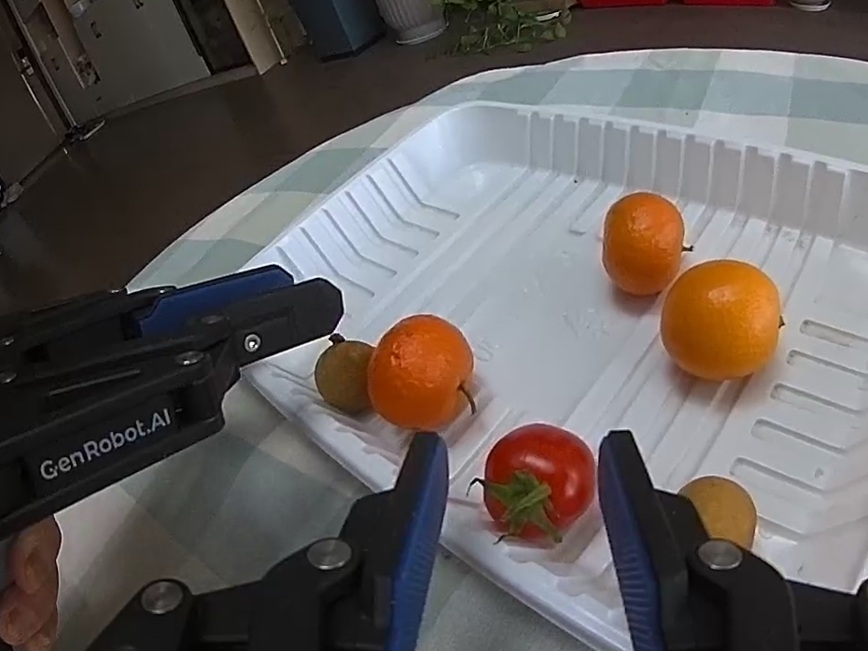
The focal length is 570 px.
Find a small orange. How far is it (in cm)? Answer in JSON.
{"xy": [722, 310], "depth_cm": 16.3}
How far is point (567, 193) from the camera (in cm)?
28.0
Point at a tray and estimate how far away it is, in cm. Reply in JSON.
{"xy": [473, 222], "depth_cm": 28.3}
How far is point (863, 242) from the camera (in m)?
0.201
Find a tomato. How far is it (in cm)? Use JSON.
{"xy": [541, 470], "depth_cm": 14.4}
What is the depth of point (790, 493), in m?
0.147
